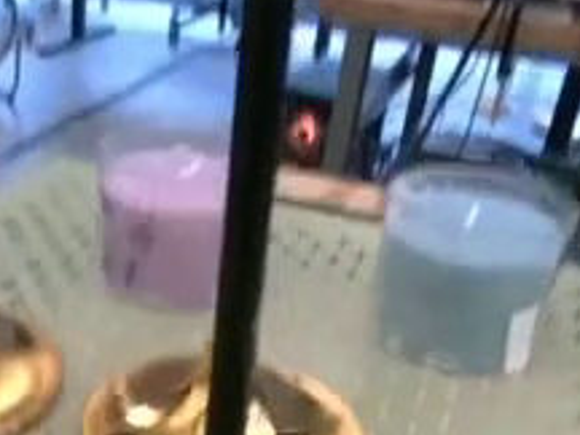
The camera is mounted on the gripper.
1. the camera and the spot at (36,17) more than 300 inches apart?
no
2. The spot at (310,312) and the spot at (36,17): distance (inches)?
Close to 195.5 inches.
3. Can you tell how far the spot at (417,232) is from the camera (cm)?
About 27.0 centimetres.
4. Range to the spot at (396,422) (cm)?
The depth is 22.9 centimetres.
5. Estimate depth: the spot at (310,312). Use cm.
Its depth is about 27.9 centimetres.
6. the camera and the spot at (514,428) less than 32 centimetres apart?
yes
